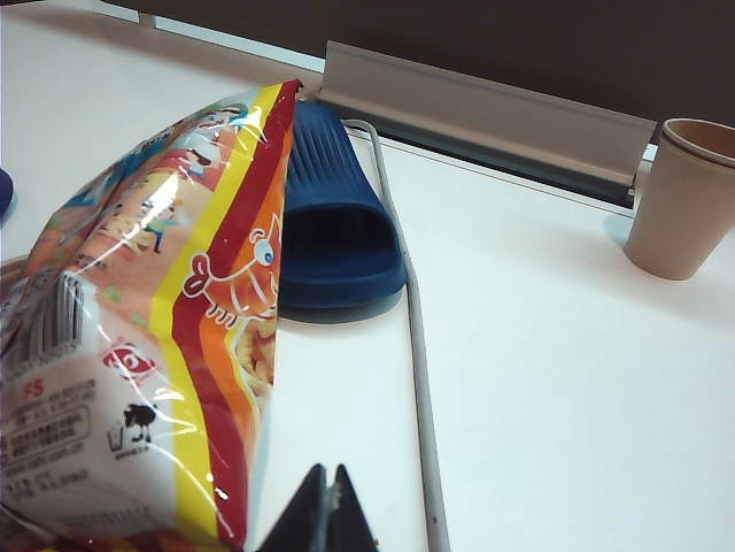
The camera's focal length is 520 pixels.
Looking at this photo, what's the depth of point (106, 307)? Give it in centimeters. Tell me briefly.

Point (106, 307) appears at a camera distance of 13.7 cm.

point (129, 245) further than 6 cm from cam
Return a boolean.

True

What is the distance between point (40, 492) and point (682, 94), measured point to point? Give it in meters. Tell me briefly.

The distance separating point (40, 492) and point (682, 94) is roughly 0.606 m.

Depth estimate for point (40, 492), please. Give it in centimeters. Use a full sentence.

The estimated depth of point (40, 492) from the camera is 12.1 cm.

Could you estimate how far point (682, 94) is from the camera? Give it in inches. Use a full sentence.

Seen from the camera, point (682, 94) lies at a depth of 20.7 in.

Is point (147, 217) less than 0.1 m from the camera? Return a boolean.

False

